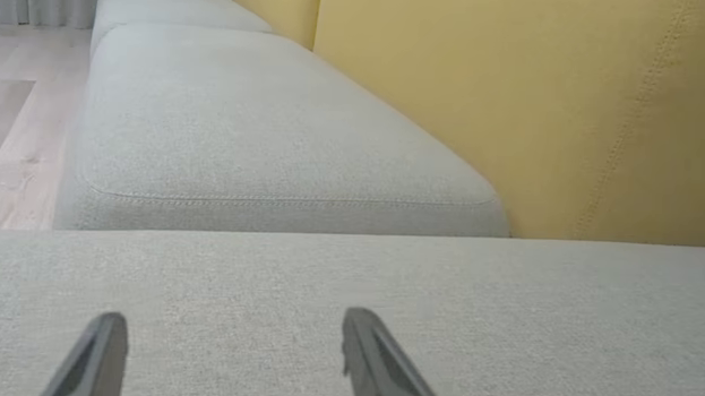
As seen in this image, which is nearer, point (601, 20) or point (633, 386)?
point (633, 386)

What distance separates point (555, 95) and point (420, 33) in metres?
0.390

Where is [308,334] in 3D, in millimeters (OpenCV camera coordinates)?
(-25, 81, 326)

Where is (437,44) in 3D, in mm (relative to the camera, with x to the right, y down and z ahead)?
(137, -258, 1041)

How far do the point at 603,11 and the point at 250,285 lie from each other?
1.864ft

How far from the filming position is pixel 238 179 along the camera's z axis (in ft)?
2.073

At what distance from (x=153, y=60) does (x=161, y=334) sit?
841 millimetres

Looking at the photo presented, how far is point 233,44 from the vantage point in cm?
126.3

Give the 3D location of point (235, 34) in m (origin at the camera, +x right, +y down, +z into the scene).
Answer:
(-0.296, -0.413, 1.439)

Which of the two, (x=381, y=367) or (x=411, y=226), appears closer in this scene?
(x=381, y=367)

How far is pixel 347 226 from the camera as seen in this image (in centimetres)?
66.1

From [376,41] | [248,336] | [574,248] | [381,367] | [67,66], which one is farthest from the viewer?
[67,66]

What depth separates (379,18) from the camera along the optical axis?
4.151 feet

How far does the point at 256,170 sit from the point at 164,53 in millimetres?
548

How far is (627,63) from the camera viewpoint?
27.56 inches

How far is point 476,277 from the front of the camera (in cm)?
44.3

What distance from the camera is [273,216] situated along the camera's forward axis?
62.5 centimetres

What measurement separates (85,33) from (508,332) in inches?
136.82

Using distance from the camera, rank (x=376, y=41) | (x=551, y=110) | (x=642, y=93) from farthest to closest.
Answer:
(x=376, y=41) > (x=551, y=110) > (x=642, y=93)

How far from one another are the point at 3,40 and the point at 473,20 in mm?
2734

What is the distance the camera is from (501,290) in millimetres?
426

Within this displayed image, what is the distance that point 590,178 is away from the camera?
73.8cm

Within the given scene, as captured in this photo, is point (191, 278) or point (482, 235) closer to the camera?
point (191, 278)
